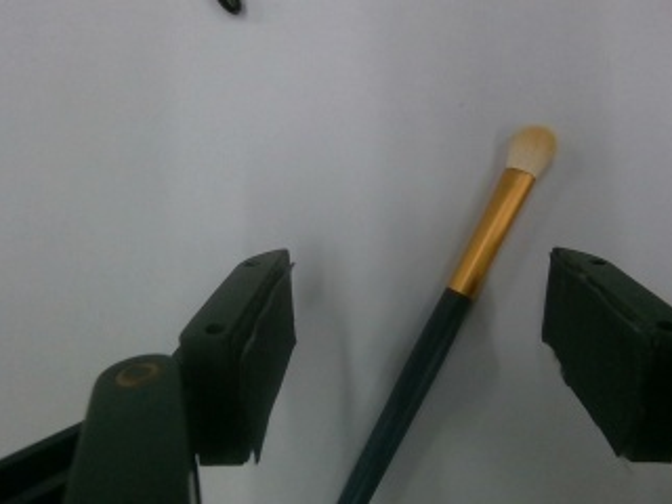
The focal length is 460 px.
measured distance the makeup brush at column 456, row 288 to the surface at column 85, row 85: 0.113 m.
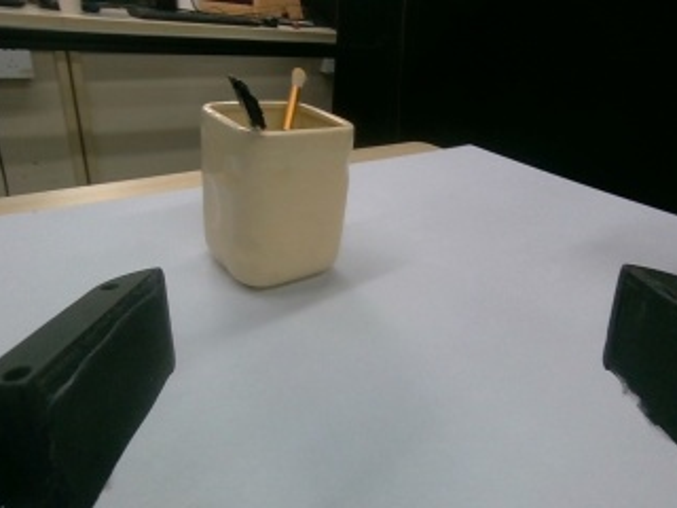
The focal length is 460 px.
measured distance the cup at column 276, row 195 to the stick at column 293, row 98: 0.098 m.
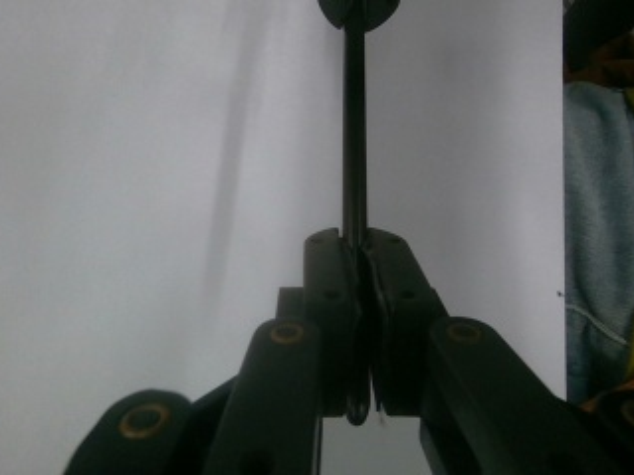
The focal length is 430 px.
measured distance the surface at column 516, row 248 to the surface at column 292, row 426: 0.143 m.
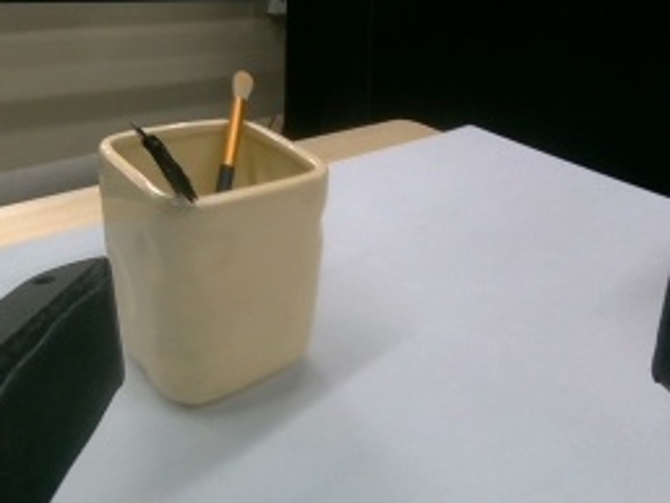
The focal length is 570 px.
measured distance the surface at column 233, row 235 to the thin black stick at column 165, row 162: 0.044 m.
